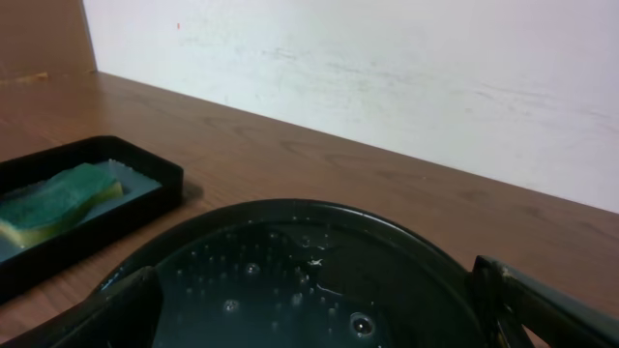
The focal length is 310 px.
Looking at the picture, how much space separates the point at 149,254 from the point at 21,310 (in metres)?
0.10

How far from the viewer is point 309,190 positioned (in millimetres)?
462

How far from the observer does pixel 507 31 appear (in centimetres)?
45.5

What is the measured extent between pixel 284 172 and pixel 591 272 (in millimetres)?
413

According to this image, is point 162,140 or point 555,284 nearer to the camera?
point 555,284

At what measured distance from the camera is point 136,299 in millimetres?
83

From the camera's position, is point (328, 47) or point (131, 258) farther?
point (328, 47)

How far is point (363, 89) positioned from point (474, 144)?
0.22m

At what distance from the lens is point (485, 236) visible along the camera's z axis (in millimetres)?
407

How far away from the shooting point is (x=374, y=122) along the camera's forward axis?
0.60m

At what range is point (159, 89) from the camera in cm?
81.7

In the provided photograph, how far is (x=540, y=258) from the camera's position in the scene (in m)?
0.38

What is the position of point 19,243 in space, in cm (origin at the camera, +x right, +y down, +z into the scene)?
(-28.2, 6.9, 30.6)

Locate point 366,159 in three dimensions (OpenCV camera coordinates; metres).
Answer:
(0.108, -0.025, 0.572)

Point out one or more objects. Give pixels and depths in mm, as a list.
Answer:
- white wall (388,78): 555 mm

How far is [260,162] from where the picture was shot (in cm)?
52.2

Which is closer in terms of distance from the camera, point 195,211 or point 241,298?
point 241,298

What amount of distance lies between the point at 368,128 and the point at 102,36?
29.94 inches
